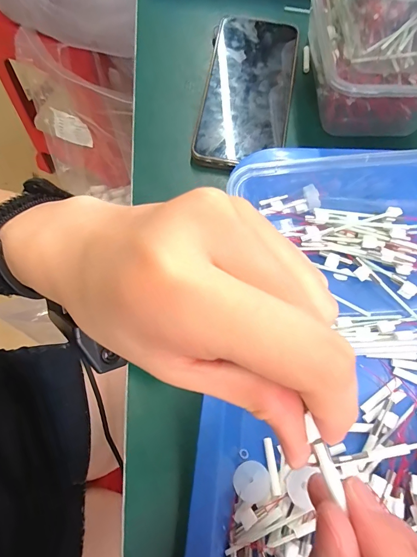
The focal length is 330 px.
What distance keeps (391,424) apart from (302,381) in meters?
0.165

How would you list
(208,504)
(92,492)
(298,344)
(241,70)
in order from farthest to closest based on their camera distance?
(92,492)
(241,70)
(208,504)
(298,344)

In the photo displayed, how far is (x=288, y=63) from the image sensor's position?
311 millimetres

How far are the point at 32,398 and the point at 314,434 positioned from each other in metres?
0.369

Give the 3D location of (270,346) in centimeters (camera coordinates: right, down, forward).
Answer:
(1.4, 1.5, 7.5)

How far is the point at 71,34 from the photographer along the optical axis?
2.131 ft

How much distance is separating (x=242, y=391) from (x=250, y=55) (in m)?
0.313

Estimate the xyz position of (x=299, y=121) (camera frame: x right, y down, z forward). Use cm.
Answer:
(8.5, -14.6, 31.3)

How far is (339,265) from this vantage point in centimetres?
23.8

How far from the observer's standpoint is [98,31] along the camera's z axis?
64.6 cm

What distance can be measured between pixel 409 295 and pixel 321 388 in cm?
18.5

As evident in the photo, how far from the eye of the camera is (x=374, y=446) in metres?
0.197

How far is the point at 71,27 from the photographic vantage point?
25.13 inches

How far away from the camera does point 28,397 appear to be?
37.2 centimetres

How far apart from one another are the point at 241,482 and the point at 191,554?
0.043m

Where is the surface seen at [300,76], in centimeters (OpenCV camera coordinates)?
(8.7, -19.0, 31.6)

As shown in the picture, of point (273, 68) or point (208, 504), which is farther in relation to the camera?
point (273, 68)

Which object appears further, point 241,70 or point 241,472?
point 241,70

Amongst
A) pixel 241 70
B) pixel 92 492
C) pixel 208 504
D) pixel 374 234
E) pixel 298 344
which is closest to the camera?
pixel 298 344

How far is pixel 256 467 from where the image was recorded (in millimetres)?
200

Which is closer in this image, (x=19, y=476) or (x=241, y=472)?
(x=241, y=472)

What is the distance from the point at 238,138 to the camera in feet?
0.928

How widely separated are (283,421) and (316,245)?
0.158 m
